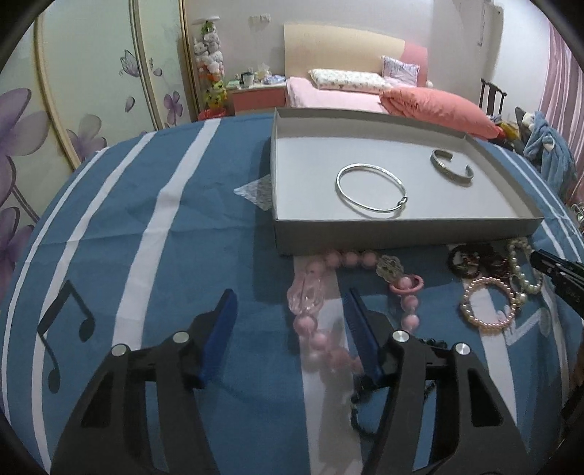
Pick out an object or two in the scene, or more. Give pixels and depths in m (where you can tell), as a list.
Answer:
- white pearl necklace [520,263]
- wide silver cuff [453,177]: 0.215 m
- thin silver bangle [374,206]
- grey cardboard tray [402,234]: 0.137 m
- pink bead bracelet [310,325]
- pink pearl bracelet [485,325]

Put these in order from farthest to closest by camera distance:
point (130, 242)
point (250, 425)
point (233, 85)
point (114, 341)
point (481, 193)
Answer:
1. point (233, 85)
2. point (481, 193)
3. point (130, 242)
4. point (114, 341)
5. point (250, 425)

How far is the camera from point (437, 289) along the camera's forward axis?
132mm

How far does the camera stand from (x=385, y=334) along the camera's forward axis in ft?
0.256

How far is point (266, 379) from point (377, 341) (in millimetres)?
65

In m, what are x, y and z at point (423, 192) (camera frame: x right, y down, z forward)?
(0.135, -0.047, 0.198)

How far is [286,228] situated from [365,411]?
114 mm

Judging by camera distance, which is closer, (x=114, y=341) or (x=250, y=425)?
(x=250, y=425)

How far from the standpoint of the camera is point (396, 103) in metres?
1.099

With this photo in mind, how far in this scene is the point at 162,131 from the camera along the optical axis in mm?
319

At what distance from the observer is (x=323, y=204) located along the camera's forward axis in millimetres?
182

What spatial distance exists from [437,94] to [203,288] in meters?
1.482

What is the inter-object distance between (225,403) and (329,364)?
6.1cm

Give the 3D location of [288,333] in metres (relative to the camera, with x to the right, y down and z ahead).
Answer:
(-0.002, 0.054, 0.119)

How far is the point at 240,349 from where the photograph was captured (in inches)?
4.43

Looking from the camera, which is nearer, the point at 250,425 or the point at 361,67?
the point at 250,425

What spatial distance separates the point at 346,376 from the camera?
10.2 cm

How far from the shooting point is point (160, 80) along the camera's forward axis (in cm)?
103.5
